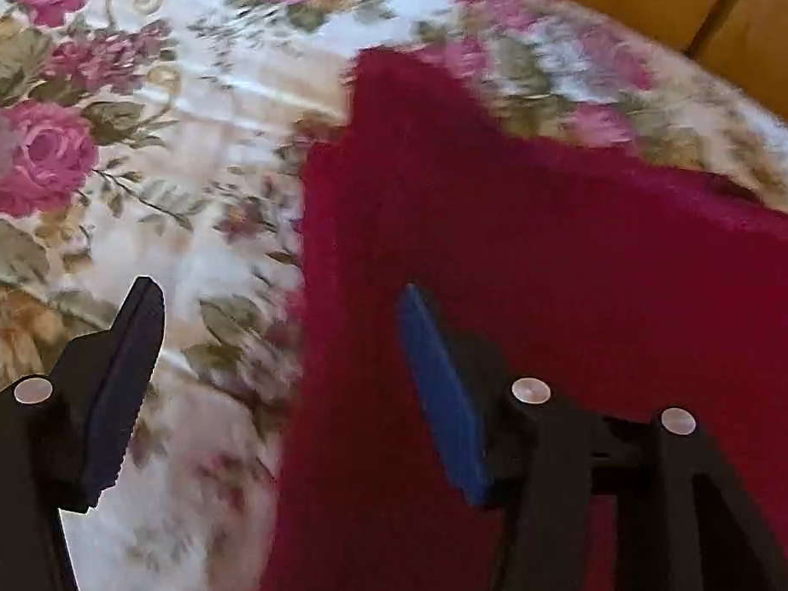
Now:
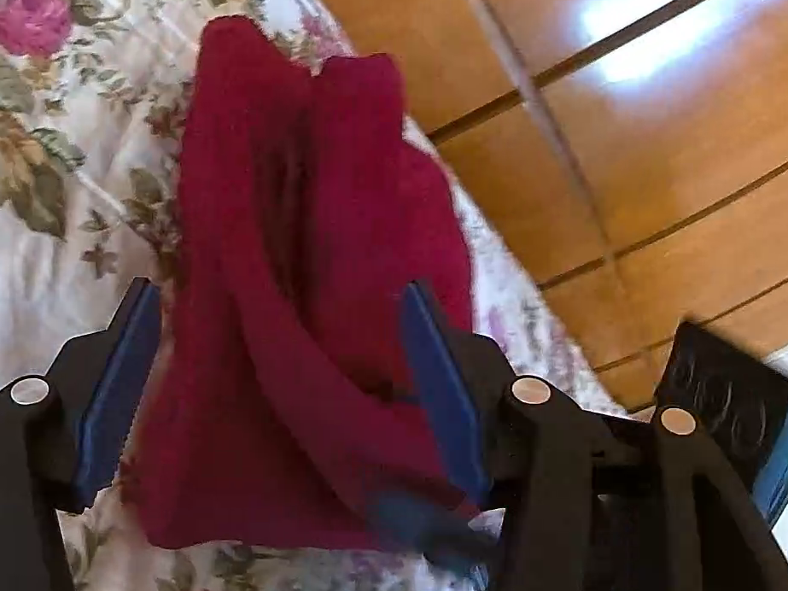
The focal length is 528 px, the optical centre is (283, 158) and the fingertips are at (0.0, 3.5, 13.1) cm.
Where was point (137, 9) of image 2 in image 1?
[192, 90]
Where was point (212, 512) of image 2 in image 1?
out of view
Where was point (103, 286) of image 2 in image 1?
[150, 477]
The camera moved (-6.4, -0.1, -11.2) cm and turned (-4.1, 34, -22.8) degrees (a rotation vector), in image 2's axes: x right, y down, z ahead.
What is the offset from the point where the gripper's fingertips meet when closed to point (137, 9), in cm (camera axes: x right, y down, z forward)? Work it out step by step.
In image 1: (192, 90)
Lens distortion: small
Without the rotation = (192, 90) rotated by (4.1, -34, 22.8) degrees = (-153, -97)
Shift in x = -153 - 137 = -290 px
Pixels from centre = -153 - 283 = -436 px
Depth = (focal length * move right - pixels from centre * move ahead) / shift = (528 * (-6.4) - (-436) * (-11.2)) / (-290) = (-3379.2 - 4883.2) / (-290) = -8262.4 / (-290) = 28.5 cm
Right of the camera ≈ -8.4 cm
Down from the camera ≈ -8.5 cm
From the fingertips = (right, down, depth) - fingertips = (-8.4, -8.5, 28.5) - (0.0, 3.5, 13.1) = (-8.4, -12.0, 15.4) cm
Would the fingertips close on that exact spot? no
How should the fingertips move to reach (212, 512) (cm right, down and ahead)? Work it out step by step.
In image 1: out of view, so can't triangulate
Estimated depth ≈ 15.9 cm
Right of the camera ≈ -2.6 cm
Down from the camera ≈ 12.8 cm
From the fingertips = (right, down, depth) - fingertips = (-2.6, 12.8, 15.9) - (0.0, 3.5, 13.1) = (-2.6, 9.3, 2.8) cm
Would the fingertips close on that exact spot? no
